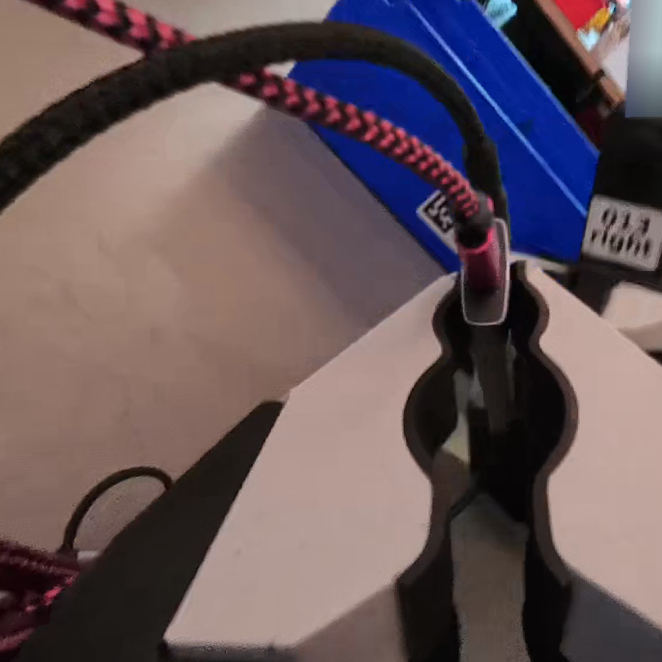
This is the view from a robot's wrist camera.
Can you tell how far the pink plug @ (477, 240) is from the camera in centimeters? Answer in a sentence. The distance between the lens and the pink plug @ (477, 240) is 10.3 centimeters.
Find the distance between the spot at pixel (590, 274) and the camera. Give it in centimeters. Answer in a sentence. The camera is separated from the spot at pixel (590, 274) by 26.3 centimeters.
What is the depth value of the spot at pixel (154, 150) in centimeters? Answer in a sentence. From the look of it, the spot at pixel (154, 150) is 32.3 centimeters from the camera.
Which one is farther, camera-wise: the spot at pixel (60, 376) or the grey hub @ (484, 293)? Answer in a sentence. Of the spot at pixel (60, 376) and the grey hub @ (484, 293), the one sitting further away is the spot at pixel (60, 376).
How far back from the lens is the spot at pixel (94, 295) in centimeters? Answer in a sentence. The spot at pixel (94, 295) appears at a camera distance of 25.4 centimeters.
